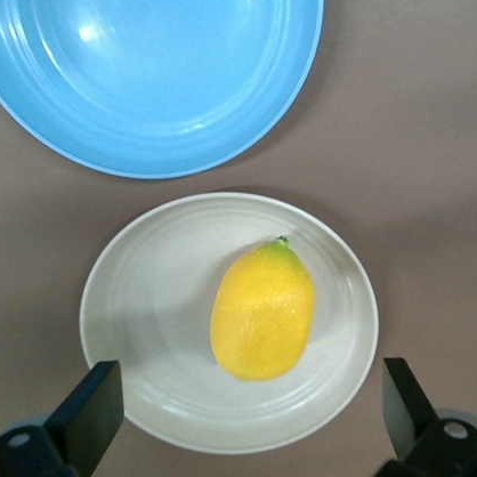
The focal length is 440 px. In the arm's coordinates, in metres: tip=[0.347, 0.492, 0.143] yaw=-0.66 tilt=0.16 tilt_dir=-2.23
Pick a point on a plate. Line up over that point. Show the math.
Plate: at (151, 288)
Where the gripper would land: (262, 258)
Error right in the picture ≈ -0.075 m
Error up in the picture ≈ -0.032 m
Picture right, in the arm's axes = (cos(yaw), sin(yaw)) = (cos(-0.66), sin(-0.66)) = (0.790, -0.613)
Picture up, in the arm's axes = (-sin(yaw), cos(yaw)) = (0.613, 0.790)
Move = error right * picture right + error up * picture up = -0.075 * (0.790, -0.613) + (-0.032) * (0.613, 0.790) = (-0.079, 0.021) m
Goal = tip + move = (0.347, 0.492) + (-0.079, 0.021) = (0.268, 0.513) m
Distance to move = sqrt((-0.079)^2 + 0.021^2) = 0.082 m
Lined up to begin with (within 0.02 m)? 0.082 >= 0.02, so no
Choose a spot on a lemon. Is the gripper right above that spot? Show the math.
Lemon: at (265, 297)
Where the gripper would land: (262, 258)
Error right in the picture ≈ 0.002 m
Error up in the picture ≈ -0.016 m
Picture right, in the arm's axes = (cos(yaw), sin(yaw)) = (cos(-0.66), sin(-0.66)) = (0.790, -0.613)
Picture up, in the arm's axes = (-sin(yaw), cos(yaw)) = (0.613, 0.790)
Move = error right * picture right + error up * picture up = 0.002 * (0.790, -0.613) + (-0.016) * (0.613, 0.790) = (-0.008, -0.014) m
Goal = tip + move = (0.347, 0.492) + (-0.008, -0.014) = (0.339, 0.478) m
Distance to move = sqrt((-0.008)^2 + (-0.014)^2) = 0.016 m
Lined up (within 0.02 m)? 0.016 < 0.02, so yes
